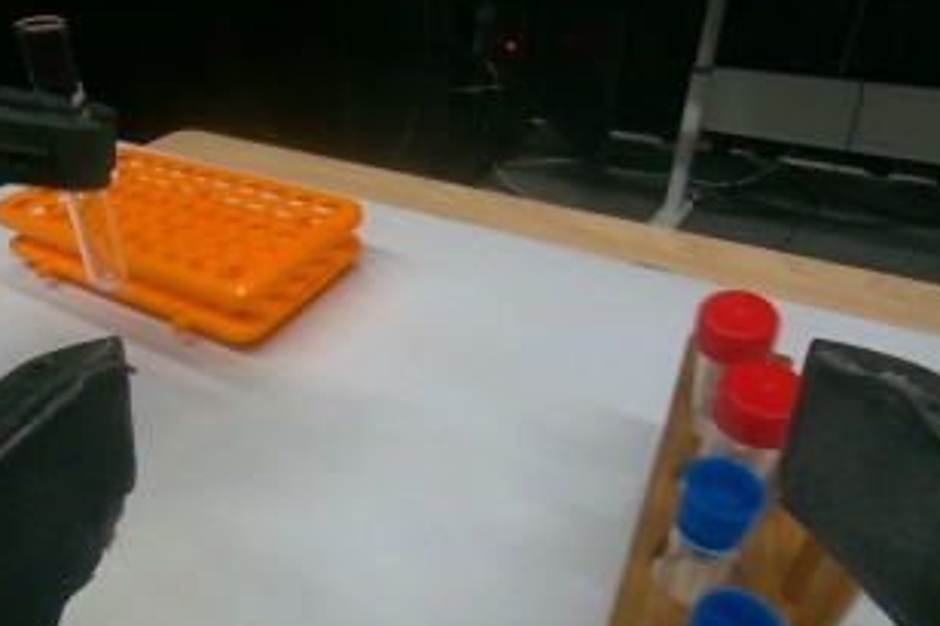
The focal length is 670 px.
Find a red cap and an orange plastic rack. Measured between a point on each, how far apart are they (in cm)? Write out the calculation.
Red cap: pixel (758, 383), depth ≈ 15.8 cm
Orange plastic rack: pixel (236, 242), depth ≈ 40.7 cm
Offset in the image plane ≈ 19.2 cm
Depth offset = 40.7 - 15.8 = 24.9 cm
Total distance = sqrt(offset in the image plane^2 + depth offset^2) = sqrt(19.2^2 + 24.9^2) = 31.4 cm
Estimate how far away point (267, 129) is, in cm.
179.1
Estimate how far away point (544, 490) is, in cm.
29.8
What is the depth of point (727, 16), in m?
1.660
